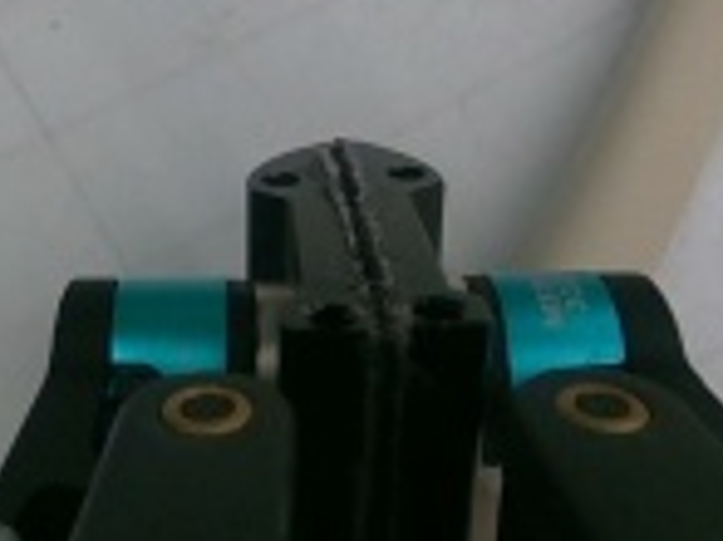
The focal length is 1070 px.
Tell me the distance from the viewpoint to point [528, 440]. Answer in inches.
2.6 in.
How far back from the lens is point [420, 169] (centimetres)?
9.0 cm.
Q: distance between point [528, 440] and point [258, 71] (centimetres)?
7.1 cm.
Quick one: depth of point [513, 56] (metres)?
0.131 m.
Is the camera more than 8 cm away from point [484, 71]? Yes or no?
Yes.
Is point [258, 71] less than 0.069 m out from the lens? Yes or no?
No.
